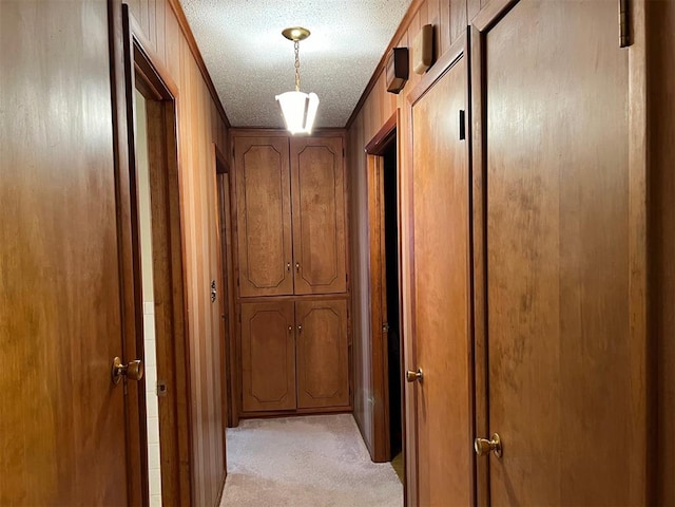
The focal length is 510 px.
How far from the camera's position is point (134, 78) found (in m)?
1.43

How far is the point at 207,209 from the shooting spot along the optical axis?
104 inches

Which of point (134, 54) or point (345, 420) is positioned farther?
point (345, 420)

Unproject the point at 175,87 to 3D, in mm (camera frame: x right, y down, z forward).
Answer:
(-592, -607, 1849)

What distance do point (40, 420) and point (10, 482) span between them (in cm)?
12

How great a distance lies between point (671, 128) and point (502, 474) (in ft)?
3.07

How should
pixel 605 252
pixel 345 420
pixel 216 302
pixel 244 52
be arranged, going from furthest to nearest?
pixel 345 420 > pixel 216 302 > pixel 244 52 > pixel 605 252

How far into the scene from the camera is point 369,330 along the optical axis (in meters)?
3.24

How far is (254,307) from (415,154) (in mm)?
2345

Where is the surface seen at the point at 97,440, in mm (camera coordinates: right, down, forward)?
(-487, 380, 1026)

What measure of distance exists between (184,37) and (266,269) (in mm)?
2184

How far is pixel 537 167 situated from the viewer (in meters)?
1.03

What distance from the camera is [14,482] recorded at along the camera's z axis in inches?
27.1

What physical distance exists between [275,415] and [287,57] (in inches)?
109

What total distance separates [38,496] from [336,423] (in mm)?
3319

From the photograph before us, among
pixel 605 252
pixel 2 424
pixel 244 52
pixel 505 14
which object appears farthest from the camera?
pixel 244 52

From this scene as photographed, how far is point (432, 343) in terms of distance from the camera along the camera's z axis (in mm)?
1821

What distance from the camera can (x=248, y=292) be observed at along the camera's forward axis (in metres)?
3.96

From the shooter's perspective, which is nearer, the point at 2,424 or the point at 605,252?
the point at 2,424

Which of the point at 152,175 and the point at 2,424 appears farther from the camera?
the point at 152,175

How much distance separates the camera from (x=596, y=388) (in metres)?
0.85

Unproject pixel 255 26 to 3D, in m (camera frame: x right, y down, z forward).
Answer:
(-0.33, -0.91, 2.04)

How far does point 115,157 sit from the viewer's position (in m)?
1.18
